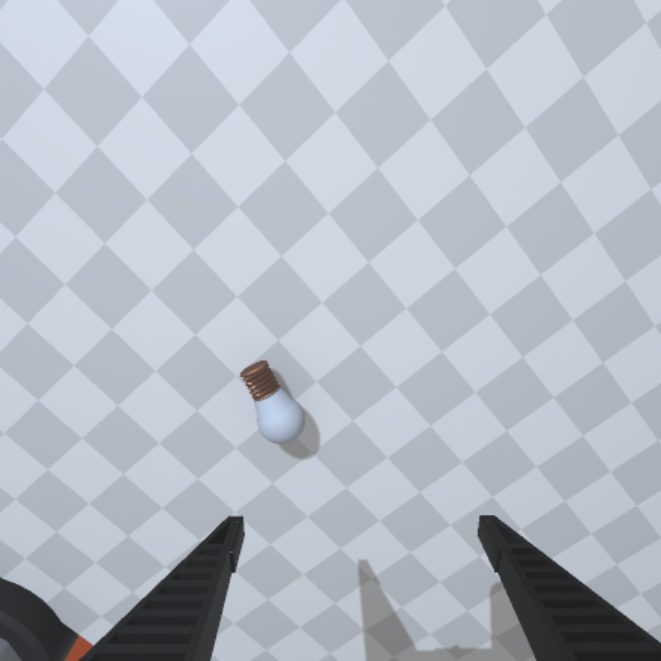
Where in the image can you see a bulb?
[274, 404]

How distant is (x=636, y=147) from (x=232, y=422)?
8.42 inches

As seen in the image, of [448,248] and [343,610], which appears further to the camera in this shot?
[343,610]

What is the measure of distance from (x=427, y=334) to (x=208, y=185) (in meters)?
0.116

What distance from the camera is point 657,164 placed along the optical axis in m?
0.194

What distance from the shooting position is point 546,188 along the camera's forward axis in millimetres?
196

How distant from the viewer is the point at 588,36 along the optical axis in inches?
7.20

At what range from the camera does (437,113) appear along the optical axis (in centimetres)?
18.9

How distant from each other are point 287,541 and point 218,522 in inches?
1.53

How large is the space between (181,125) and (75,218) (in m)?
0.061

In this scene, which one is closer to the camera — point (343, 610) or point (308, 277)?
point (308, 277)

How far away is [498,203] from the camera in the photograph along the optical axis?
0.197m

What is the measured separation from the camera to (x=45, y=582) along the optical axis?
243 millimetres

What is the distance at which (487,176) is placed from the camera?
194 millimetres

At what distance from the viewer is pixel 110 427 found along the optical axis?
0.220 meters

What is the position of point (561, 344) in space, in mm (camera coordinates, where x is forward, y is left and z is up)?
(212, -108, -7)

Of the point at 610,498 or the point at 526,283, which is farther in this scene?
the point at 610,498

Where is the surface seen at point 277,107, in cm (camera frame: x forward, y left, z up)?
(18.7, 2.1, 8.9)
